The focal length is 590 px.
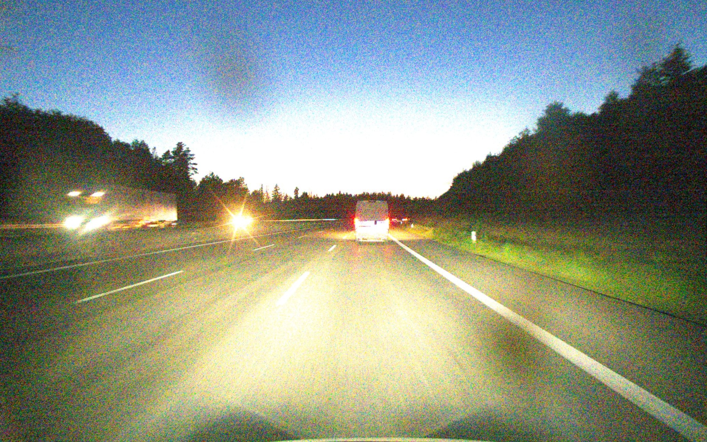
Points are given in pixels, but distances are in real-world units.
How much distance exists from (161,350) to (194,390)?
5.87 feet

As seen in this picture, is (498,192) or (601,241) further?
(498,192)

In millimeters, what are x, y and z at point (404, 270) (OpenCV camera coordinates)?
(1367, 1519, 17975)

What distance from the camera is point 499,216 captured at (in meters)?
45.5

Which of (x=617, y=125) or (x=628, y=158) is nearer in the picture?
(x=628, y=158)

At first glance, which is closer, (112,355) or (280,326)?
(112,355)

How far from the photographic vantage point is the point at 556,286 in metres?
14.0

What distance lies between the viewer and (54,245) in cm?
1946

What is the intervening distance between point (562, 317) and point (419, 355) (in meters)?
3.80

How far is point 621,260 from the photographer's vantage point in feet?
51.0

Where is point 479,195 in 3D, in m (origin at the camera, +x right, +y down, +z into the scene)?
(14.96, -2.63, 73.97)

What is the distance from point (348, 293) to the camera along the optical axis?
12.3 m

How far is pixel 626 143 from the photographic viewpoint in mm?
37304

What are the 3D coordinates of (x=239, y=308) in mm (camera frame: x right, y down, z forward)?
(-2032, 1469, 10073)

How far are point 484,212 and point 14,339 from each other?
4994 cm

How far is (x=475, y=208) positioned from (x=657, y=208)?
42721mm

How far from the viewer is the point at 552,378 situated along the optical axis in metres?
5.84

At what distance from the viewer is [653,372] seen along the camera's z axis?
20.2 ft

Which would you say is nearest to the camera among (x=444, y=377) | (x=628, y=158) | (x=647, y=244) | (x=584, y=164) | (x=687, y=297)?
(x=444, y=377)

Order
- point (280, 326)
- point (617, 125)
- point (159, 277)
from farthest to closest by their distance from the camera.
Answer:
point (617, 125) → point (159, 277) → point (280, 326)

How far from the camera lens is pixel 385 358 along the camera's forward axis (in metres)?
6.57

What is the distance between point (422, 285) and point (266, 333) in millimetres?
6401

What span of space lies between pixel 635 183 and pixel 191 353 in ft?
83.3
